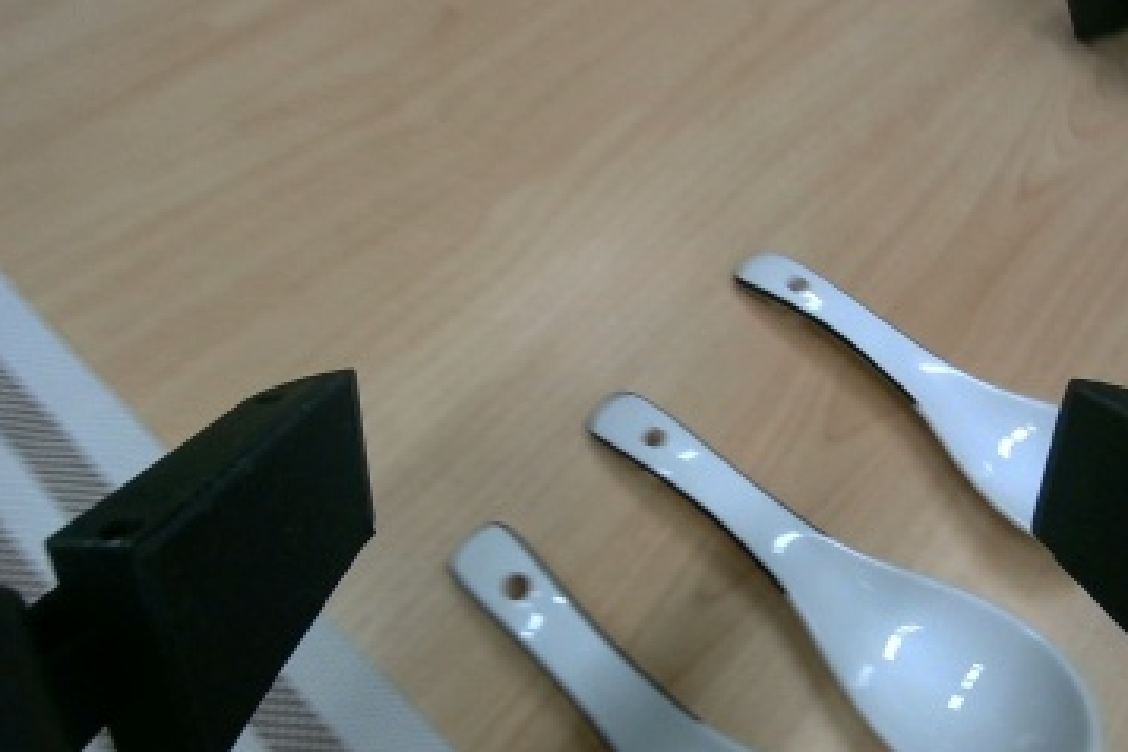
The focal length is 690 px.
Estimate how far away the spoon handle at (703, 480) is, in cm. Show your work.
Actual size ~ 5.9 cm
Edges: (607, 402), (781, 543)
Size in pixels = sqrt((781 - 607)**2 + (543 - 402)**2) = 224 px
Depth = focal length * actual size / size in pixels = 690 * 5.9 / 224 = 18.2 cm
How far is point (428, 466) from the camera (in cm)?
18.4
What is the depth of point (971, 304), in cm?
22.0
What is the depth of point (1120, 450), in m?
0.08
